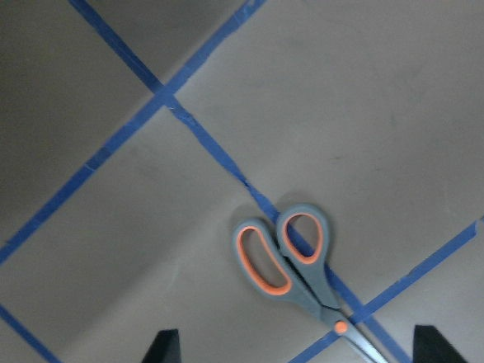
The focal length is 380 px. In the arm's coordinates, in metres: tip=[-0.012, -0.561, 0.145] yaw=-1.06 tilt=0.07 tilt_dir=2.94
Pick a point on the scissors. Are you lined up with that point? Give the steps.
Scissors: pixel (307, 288)
Where the gripper would land: (289, 241)
Offset right in the image ≈ 0.014 m
Offset up in the image ≈ -0.041 m
Image right, in the arm's axes = (cos(yaw), sin(yaw)) = (cos(-1.06), sin(-1.06)) = (0.489, -0.872)
Image up, in the arm's axes = (-sin(yaw), cos(yaw)) = (0.872, 0.489)
Move = offset right × image right + offset up × image up = 0.014 × (0.489, -0.872) + (-0.041) × (0.872, 0.489) = (-0.029, -0.032) m
Target = tip + move = (-0.012, -0.561) + (-0.029, -0.032) = (-0.041, -0.593) m
Distance to move = √((-0.029)² + (-0.032)²) = 0.043 m
Lined up (within 0.02 m)? 0.043 ≥ 0.02, so no
